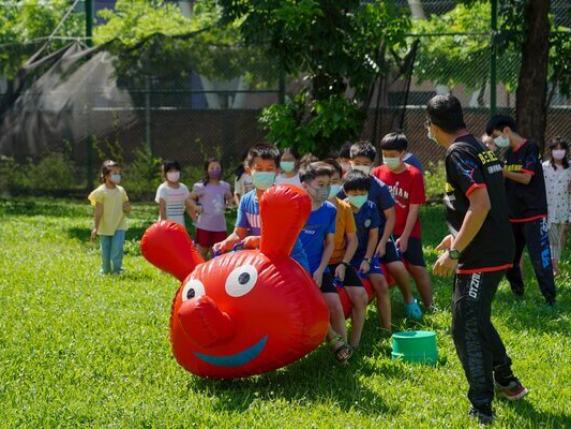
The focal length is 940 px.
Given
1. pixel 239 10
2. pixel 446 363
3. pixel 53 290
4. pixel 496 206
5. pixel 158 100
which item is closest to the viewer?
pixel 496 206

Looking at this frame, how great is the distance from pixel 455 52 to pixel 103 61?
6427 millimetres

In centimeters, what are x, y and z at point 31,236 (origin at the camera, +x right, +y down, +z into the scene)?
(-367, 32, 1352)

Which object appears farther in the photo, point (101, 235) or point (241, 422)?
point (101, 235)

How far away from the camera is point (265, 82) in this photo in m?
16.2

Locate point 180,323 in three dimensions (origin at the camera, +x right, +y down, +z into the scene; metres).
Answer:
(-0.65, 0.67, 5.80)

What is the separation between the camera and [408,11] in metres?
14.5

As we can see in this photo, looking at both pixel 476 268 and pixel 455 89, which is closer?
pixel 476 268

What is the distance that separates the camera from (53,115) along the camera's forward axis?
15.8 meters

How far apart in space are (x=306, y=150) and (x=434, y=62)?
5350mm

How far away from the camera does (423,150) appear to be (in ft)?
57.4

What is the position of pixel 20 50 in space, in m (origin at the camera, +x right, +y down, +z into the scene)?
(-4.80, -2.97, 16.98)

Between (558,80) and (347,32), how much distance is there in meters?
3.63

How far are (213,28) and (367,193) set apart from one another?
9469 millimetres

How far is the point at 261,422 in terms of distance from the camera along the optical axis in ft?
17.6

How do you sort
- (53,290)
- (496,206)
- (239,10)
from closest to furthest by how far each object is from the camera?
(496,206) < (53,290) < (239,10)

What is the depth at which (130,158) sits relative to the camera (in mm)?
16033

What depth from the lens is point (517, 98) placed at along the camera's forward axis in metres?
13.8

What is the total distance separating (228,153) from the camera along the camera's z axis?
16.2 metres

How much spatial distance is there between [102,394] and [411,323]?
10.1ft

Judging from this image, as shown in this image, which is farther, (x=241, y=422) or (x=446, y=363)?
(x=446, y=363)

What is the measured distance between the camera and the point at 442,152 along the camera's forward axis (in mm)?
16780

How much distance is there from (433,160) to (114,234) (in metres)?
8.18
